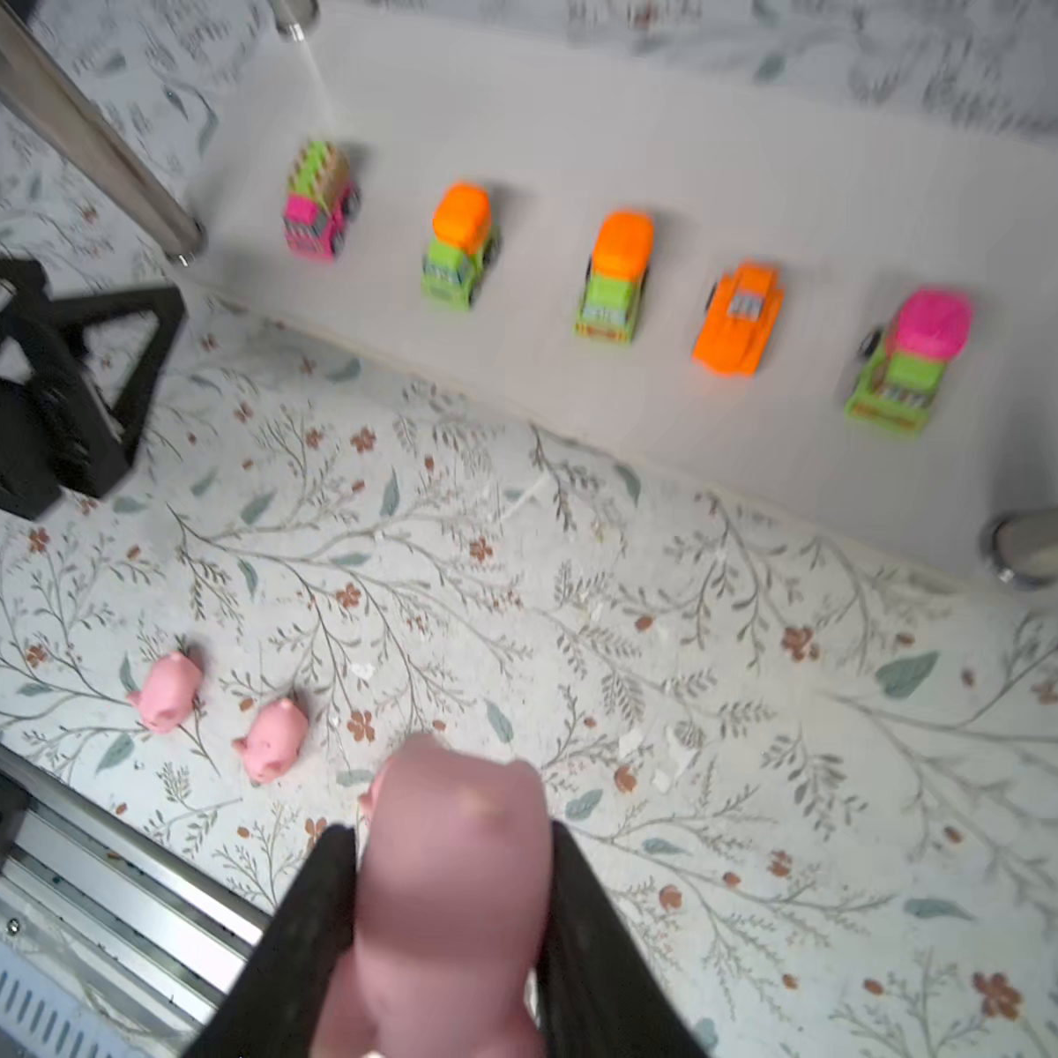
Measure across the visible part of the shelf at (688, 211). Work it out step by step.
Physical span ≈ 20.1 cm
Endpoints: (607, 453), (734, 79)
Apparent span = √((734 - 607)² + (453 - 79)²) = 395 px
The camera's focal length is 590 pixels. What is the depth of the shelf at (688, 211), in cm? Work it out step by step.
Distance from the camera = focal length × physical span / apparent span = 590 × 20.1 / 395 = 30.0 cm
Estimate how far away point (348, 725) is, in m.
0.363
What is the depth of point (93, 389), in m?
0.211
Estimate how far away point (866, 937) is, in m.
0.288
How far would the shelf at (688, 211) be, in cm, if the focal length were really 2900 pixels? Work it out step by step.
Distance from the camera = focal length × physical span / apparent span = 2900 × 20.1 / 395 = 147.6 cm
